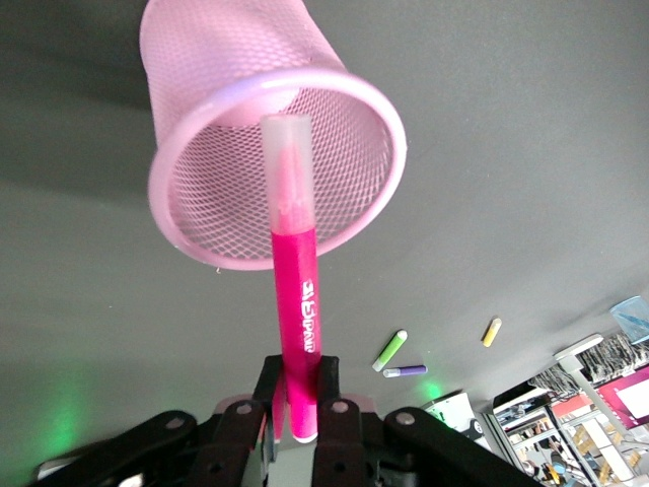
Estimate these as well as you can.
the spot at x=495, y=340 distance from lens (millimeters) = 871
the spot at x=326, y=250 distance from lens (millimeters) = 174
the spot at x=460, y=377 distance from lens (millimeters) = 1111
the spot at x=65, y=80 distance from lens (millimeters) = 172
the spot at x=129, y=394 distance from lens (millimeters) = 454
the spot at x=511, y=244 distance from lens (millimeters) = 478
